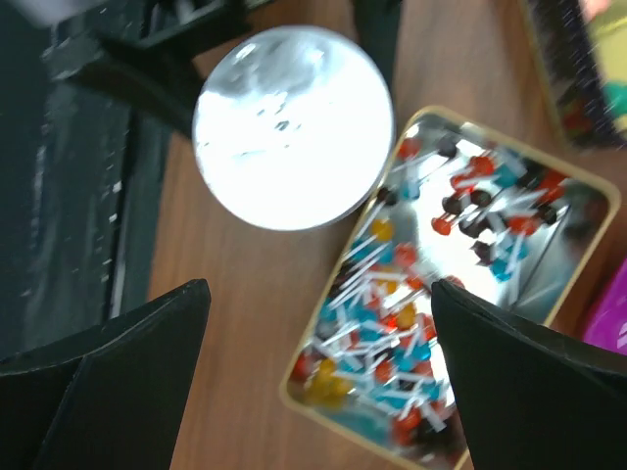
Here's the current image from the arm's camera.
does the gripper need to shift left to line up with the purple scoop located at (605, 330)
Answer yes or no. no
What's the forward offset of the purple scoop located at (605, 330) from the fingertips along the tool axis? 2.3 centimeters
